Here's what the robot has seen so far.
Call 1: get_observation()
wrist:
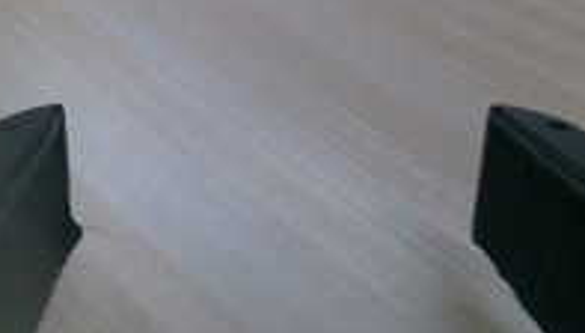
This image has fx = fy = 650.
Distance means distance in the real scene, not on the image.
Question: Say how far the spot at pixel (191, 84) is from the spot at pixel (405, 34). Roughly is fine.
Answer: 2 inches.

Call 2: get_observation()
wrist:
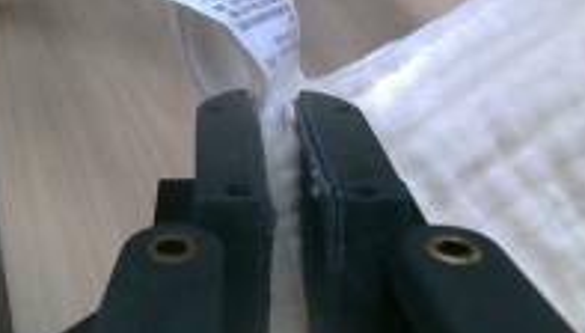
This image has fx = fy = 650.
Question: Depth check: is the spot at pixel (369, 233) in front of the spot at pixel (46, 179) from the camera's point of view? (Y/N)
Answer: Y.

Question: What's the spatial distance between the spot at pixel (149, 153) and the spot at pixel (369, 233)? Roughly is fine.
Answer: 6 inches.

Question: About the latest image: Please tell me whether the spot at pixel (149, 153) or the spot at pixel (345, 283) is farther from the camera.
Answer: The spot at pixel (149, 153).

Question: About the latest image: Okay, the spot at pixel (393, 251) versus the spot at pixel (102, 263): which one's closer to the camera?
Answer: The spot at pixel (393, 251).

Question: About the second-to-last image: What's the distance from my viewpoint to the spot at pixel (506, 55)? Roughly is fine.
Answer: 6 inches.

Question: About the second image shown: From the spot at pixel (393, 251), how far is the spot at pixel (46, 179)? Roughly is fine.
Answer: 7 inches.

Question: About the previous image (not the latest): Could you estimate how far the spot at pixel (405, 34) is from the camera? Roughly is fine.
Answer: 6 inches.

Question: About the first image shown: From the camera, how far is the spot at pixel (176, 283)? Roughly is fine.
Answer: 5 inches.

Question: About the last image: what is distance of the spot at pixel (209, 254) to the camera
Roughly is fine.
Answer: 3 inches.

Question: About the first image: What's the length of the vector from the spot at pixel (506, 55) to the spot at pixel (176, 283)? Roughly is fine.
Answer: 3 inches.

